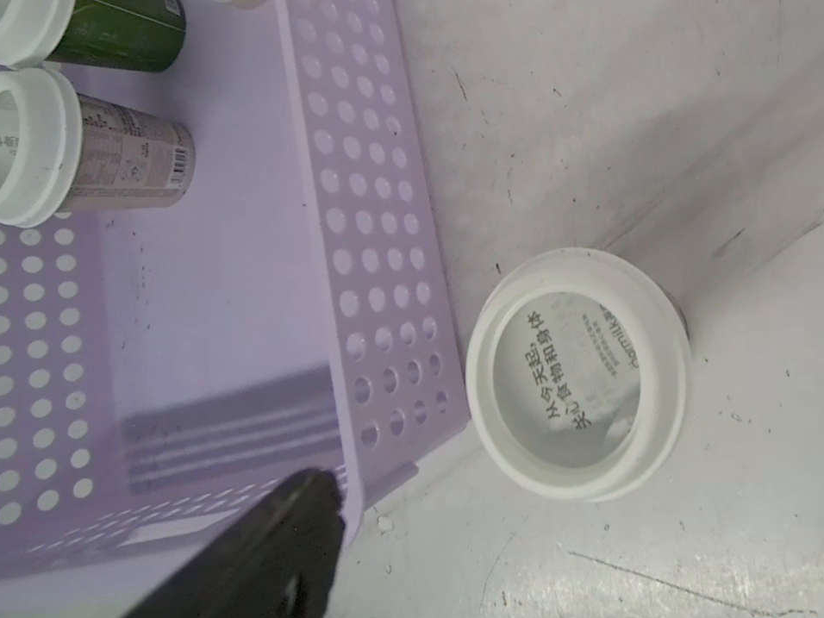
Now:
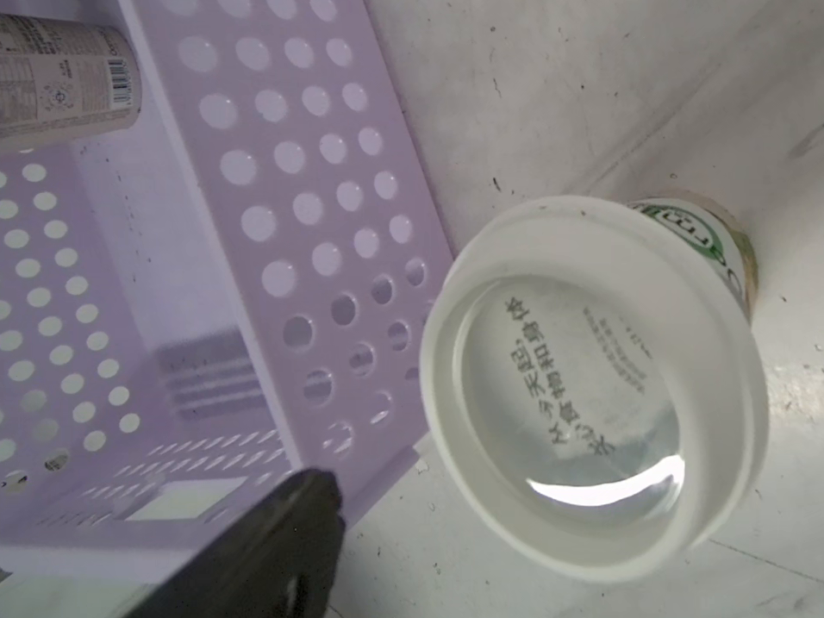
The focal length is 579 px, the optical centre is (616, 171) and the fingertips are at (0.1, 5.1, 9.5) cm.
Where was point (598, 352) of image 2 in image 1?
[589, 345]
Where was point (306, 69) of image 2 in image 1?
[379, 162]
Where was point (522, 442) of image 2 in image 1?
[526, 420]
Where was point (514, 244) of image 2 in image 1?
[540, 273]
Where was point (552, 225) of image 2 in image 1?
[568, 261]
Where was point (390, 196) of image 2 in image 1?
[419, 266]
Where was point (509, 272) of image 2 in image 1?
[536, 292]
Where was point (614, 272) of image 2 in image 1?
[608, 288]
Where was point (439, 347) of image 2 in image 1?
[482, 346]
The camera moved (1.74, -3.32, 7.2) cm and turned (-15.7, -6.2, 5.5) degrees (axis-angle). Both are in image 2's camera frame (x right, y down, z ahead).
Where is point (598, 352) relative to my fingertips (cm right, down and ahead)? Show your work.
Same point in image 1: (589, 345)
Lens distortion: small
Without the rotation = (589, 345) rotated by (15.7, 6.2, -5.5) degrees = (661, 180)
Disparity in y = 180 - 352 = -172 px
Pixels from centre = 180 - 171 = 9 px
Depth = (focal length * move down - pixels from centre * move ahead) / disparity = (579 * (-3.32) - 9 * 7.2) / (-172) = (-1922.28 - 64.8) / (-172) = -1987.08 / (-172) = 11.6 cm
Right of the camera ≈ -0.3 cm
Down from the camera ≈ 3.4 cm
From the fingertips = (right, down, depth) - fingertips = (-0.3, 3.4, 11.6) - (0.1, 5.1, 9.5) = (-0.4, -1.7, 2.1) cm
If I closed now, would that point be between the fingertips? no
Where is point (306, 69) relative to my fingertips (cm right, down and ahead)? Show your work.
Same point in image 1: (379, 162)
Lens distortion: small
Without the rotation = (379, 162) rotated by (15.7, 6.2, -5.5) degrees = (435, 22)
Disparity in x = 435 - 306 = 129 px
Pixels from centre = 435 - 616 = -181 px
Depth = (focal length * move right - pixels from centre * move ahead) / disparity = (579 * 1.74 - (-181) * 7.2) / 129 = (1007.46 - (-1303.2)) / 129 = 2310.66 / 129 = 17.9 cm
Right of the camera ≈ -9.6 cm
Down from the camera ≈ -3.0 cm
From the fingertips = (right, down, depth) - fingertips = (-9.6, -3.0, 17.9) - (0.1, 5.1, 9.5) = (-9.7, -8.1, 8.4) cm
If I closed now, would that point be between the fingertips? no
